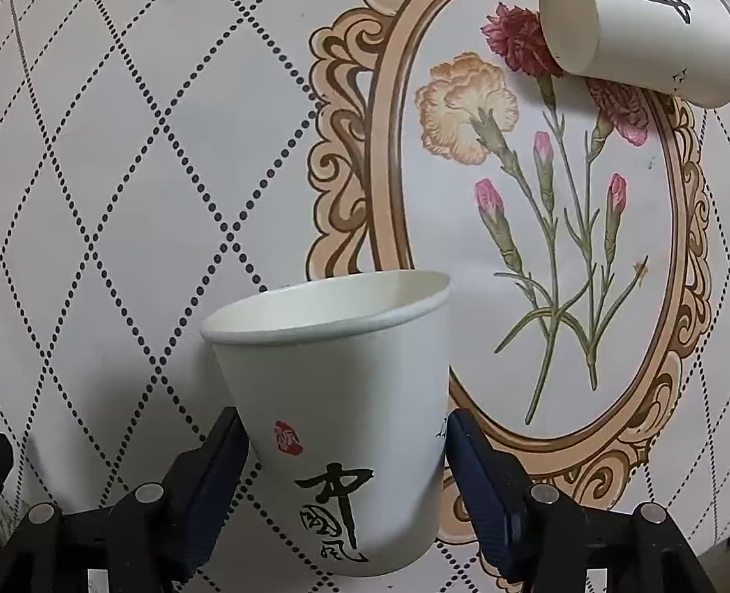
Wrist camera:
Looking through the camera, the spot at pixel (178, 428) is about 15 cm away.
Seen from the camera, of the spot at pixel (50, 286) and the spot at pixel (338, 475) the further one is the spot at pixel (50, 286).
Measured point to point, the spot at pixel (338, 475) and the spot at pixel (50, 286) are 16 cm apart.
Looking through the camera, the spot at pixel (257, 285) is about 15 cm away.
